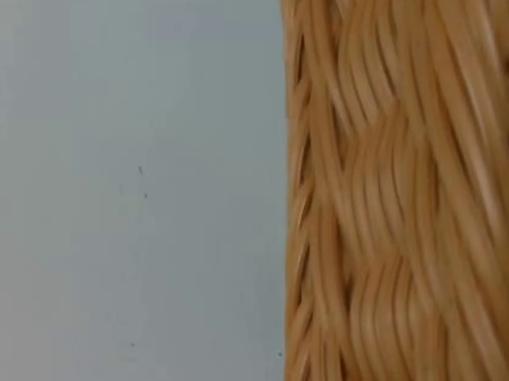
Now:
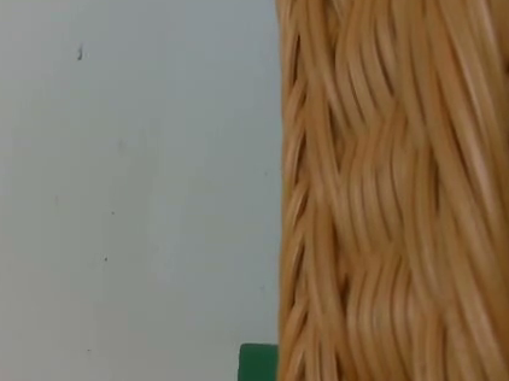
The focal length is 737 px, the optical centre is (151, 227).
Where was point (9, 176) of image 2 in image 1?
out of view
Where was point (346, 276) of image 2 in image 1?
moved
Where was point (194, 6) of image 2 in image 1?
[30, 315]
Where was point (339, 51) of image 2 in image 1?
moved
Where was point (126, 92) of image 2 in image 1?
out of view
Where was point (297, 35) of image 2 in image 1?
moved
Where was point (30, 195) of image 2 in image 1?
out of view
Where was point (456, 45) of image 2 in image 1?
moved
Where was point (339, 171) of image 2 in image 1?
moved
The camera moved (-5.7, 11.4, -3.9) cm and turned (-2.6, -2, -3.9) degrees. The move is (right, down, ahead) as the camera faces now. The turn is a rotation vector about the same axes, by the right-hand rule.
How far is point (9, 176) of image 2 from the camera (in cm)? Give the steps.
In image 1: out of view, so can't triangulate
Depth by eye ~ 26.9 cm
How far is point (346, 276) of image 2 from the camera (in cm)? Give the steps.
In image 1: it moved, so can't triangulate
Depth by eye ~ 11.3 cm
